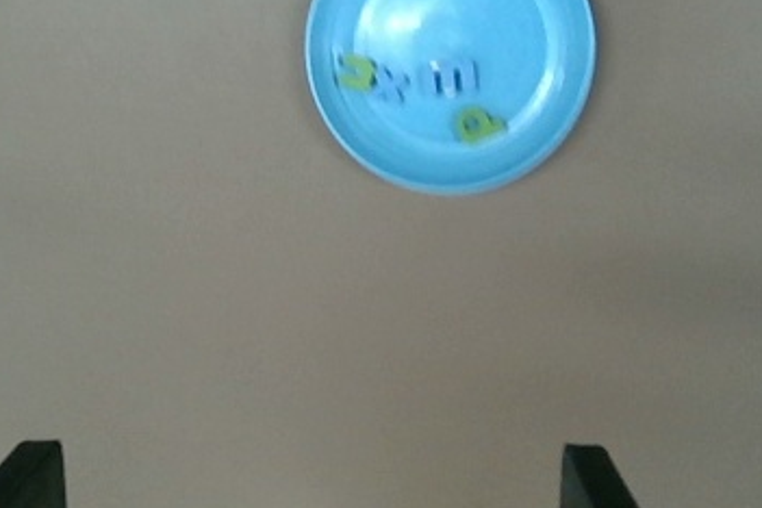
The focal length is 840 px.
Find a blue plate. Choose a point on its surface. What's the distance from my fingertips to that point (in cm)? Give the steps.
Where the fingertips would meet: pixel (312, 492), depth ≈ 16.4 cm
Blue plate: pixel (452, 24), depth ≈ 60.2 cm
Ahead = object depth - fingertip depth = 60.2 - 16.4 = 43.8 cm
Right of the fingertips ≈ 7.3 cm
Down from the fingertips ≈ -16.9 cm
Total distance = sqrt(ahead^2 + right^2 + down^2) = sqrt(43.8^2 + 7.3^2 + (-16.9)^2) = 47.5 cm
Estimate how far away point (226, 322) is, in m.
0.67
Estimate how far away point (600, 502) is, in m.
0.13
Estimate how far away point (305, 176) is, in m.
0.64
